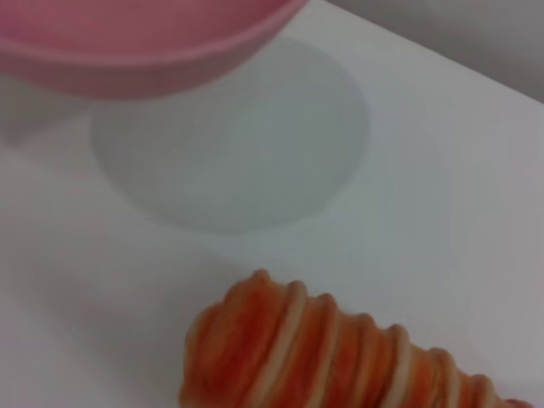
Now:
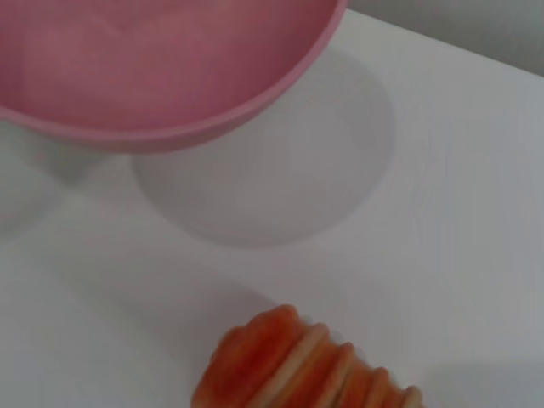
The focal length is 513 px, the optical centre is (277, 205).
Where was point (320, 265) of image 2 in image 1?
[280, 235]
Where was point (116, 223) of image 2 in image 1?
[69, 172]
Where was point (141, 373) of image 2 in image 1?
[81, 325]
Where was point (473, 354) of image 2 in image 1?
[422, 333]
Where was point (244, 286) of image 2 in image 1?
[200, 248]
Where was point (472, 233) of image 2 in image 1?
[430, 219]
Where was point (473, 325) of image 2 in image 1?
[425, 306]
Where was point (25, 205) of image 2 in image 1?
out of view
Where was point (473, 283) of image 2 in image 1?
[428, 266]
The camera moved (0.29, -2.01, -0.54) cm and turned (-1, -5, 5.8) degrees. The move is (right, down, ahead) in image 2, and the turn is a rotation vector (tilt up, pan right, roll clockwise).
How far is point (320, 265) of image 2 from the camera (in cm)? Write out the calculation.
Same point in image 1: (280, 235)
Lens distortion: small
Corrected for the turn = (280, 235) rotated by (1, 5, -5.8) degrees = (327, 223)
Disparity in y = 223 - 265 = -42 px
Pixels from centre = 223 - 205 = 18 px
Depth = (focal length · move down - pixels from centre · move ahead) / disparity = (513 · (-2.01) - 18 · (-0.54)) / (-42) = (-1031.13 - (-9.72)) / (-42) = -1021.41 / (-42) = 24.3 cm
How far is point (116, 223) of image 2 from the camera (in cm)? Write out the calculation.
Same point in image 1: (69, 172)
Lens distortion: small
Corrected for the turn = (69, 172) rotated by (1, 5, -5.8) degrees = (117, 183)
Disparity in y = 183 - 223 = -40 px
Pixels from centre = 183 - 205 = -22 px
Depth = (focal length · move down - pixels from centre · move ahead) / disparity = (513 · (-2.01) - (-22) · (-0.54)) / (-40) = (-1031.13 - 11.88) / (-40) = -1043.01 / (-40) = 26.1 cm
